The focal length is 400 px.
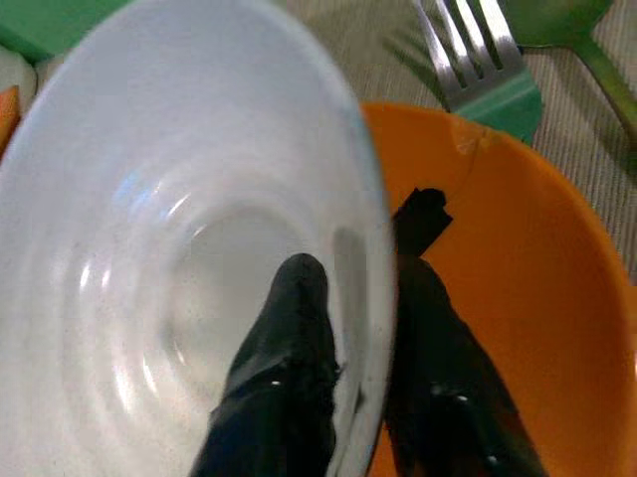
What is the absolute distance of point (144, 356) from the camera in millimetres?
148

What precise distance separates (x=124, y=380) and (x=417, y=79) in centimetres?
16.8

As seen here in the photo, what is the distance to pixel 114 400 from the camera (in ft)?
0.474

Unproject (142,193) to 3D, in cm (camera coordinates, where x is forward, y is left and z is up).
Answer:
(15.2, 6.6, 1.5)

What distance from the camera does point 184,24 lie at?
112 mm

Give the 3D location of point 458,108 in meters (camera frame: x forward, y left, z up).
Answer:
(0.152, -0.052, 0.047)

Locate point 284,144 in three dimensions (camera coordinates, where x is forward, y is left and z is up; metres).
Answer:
(0.115, 0.010, 0.025)

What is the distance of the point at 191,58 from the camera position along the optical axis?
0.394 feet

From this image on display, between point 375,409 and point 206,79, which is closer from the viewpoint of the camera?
point 375,409

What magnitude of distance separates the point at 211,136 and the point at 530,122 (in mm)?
112

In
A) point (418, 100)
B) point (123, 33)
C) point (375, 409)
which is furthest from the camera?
point (418, 100)

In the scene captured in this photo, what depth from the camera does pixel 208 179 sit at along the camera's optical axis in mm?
141

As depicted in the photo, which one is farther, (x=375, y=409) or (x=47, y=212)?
(x=47, y=212)

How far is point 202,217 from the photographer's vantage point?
5.68 inches

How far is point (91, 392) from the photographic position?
14.6 cm

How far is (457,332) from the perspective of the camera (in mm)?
65

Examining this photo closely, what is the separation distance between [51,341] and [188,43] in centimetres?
11.8

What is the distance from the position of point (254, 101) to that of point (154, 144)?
0.158ft

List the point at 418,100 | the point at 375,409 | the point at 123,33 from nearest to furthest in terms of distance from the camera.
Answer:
1. the point at 375,409
2. the point at 123,33
3. the point at 418,100

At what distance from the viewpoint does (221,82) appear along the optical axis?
0.121 meters

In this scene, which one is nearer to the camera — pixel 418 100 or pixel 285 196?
pixel 285 196

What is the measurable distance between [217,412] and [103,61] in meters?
0.118

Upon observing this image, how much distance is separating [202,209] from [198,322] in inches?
1.56
